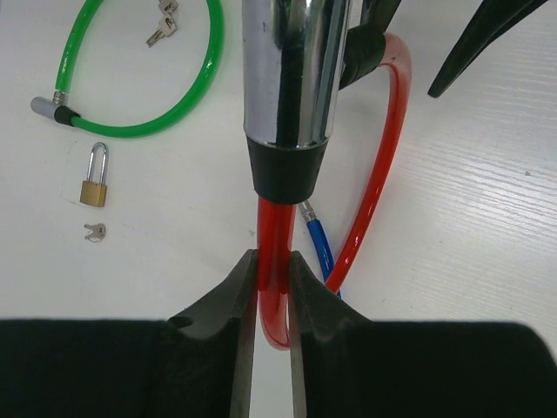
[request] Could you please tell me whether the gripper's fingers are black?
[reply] Yes, they are black.
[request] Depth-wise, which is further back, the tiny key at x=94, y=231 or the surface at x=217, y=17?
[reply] the tiny key at x=94, y=231
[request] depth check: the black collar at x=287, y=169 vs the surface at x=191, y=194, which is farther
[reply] the surface at x=191, y=194
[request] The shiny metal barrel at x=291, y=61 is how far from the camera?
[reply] 7.4 centimeters
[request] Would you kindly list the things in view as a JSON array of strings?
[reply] ["green cable lock", "red cable lock", "blue cable", "padlock", "keys", "black gripper fingers", "white surface"]
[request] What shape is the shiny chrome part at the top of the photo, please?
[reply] Cylindrical
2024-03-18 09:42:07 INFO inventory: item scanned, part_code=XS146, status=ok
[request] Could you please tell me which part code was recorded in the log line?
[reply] The recorded part code is XS146.
